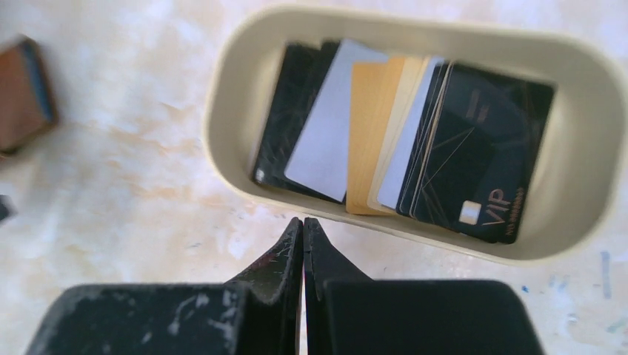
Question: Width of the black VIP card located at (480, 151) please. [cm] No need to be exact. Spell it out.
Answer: Six centimetres.

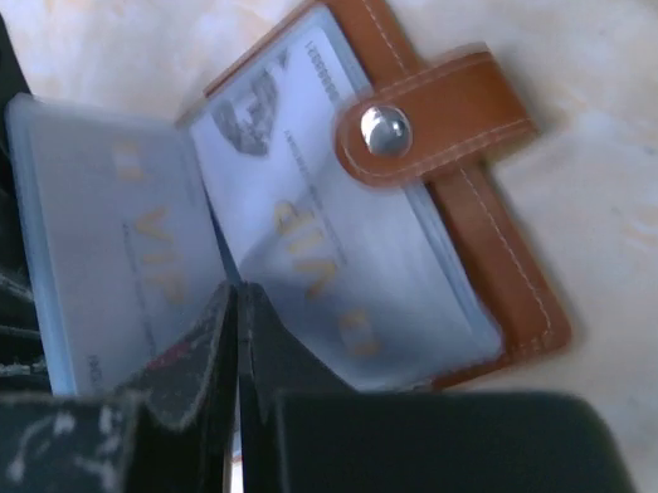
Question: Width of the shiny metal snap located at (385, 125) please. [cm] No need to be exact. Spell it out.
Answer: One centimetre.

